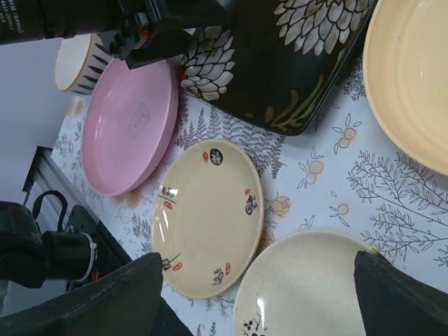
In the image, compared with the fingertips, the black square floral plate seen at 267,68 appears higher.
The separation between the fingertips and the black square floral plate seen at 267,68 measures 22.8 cm.
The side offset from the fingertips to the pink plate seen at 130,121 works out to 17.2 cm to the left.
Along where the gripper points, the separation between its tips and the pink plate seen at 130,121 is 31.4 cm.
